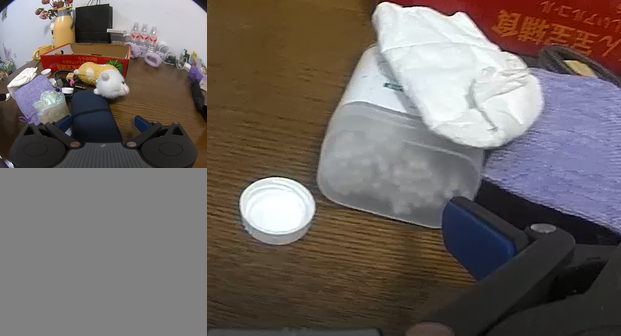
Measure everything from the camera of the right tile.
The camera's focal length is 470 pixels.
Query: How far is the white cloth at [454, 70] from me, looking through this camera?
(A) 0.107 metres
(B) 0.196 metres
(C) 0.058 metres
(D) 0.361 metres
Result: B
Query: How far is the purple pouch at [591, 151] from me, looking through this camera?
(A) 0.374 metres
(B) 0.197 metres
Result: B
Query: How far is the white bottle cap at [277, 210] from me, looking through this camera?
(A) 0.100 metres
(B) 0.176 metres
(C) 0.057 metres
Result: B
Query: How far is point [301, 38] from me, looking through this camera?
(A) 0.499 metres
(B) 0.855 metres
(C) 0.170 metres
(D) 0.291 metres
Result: D
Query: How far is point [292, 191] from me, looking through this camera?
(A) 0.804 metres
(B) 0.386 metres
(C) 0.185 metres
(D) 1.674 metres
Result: C
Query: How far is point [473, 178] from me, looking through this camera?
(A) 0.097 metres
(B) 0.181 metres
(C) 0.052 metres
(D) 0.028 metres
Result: B
